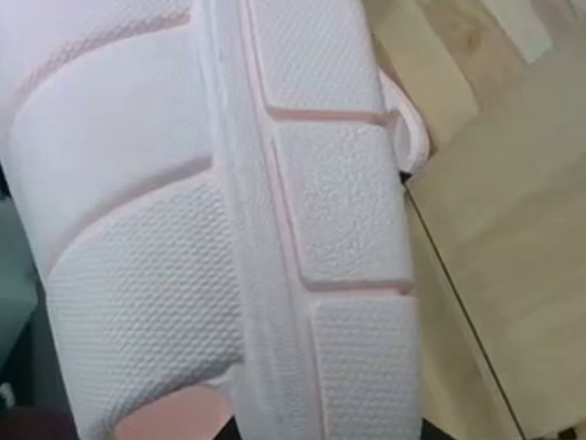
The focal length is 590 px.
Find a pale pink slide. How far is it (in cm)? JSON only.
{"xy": [181, 98], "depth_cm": 8.3}
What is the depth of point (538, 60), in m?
0.36
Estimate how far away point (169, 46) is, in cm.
8.5
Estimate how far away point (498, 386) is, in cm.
38.1
